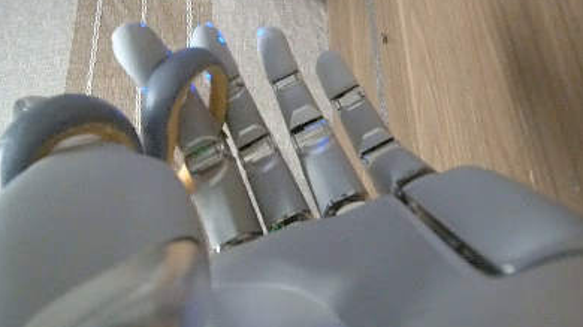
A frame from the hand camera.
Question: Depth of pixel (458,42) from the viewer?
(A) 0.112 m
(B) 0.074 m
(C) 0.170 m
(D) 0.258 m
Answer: (D)

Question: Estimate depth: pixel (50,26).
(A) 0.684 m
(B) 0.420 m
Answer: (A)

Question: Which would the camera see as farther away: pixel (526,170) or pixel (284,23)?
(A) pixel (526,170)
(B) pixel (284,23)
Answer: (B)

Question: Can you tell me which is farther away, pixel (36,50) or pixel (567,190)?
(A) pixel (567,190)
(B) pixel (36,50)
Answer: (B)

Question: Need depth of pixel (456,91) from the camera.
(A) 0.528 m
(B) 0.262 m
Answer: (B)

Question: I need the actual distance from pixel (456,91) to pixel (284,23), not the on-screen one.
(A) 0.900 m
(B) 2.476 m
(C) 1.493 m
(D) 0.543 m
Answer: (D)

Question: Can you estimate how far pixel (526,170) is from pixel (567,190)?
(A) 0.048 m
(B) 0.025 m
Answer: (B)

